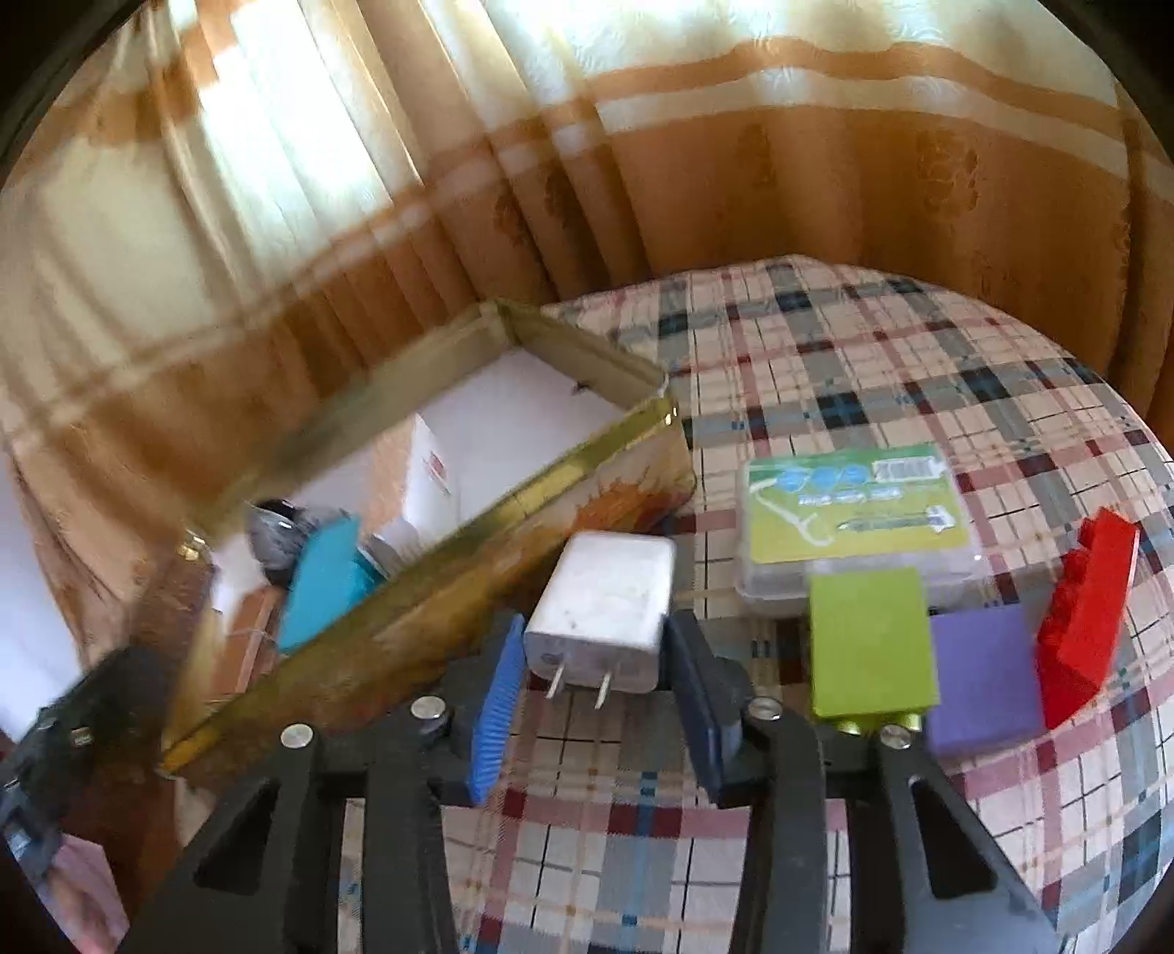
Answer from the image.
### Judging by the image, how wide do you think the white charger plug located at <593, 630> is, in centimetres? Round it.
Around 3 cm across.

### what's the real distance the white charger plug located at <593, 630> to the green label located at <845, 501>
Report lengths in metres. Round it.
Around 0.08 m.

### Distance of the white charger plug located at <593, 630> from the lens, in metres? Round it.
It's 0.11 m away.

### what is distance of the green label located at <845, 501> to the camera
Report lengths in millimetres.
122 mm or so.

